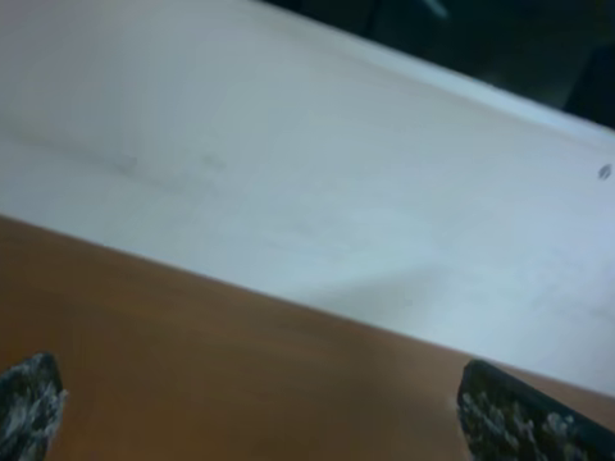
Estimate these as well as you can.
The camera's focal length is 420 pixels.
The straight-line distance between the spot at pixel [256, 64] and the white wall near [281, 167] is 138mm.
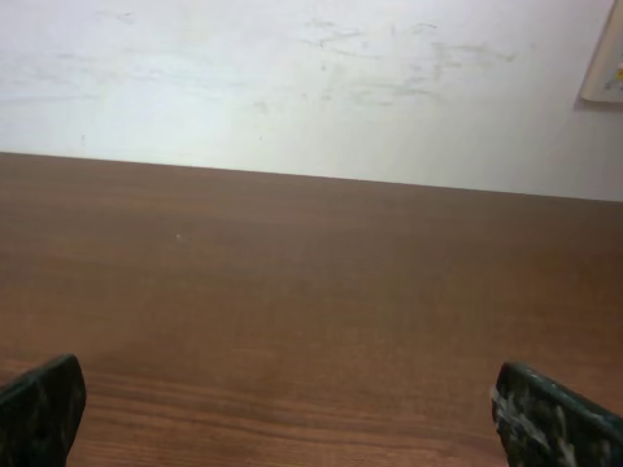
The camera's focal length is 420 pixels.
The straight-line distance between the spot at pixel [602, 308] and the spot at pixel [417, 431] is 252mm.
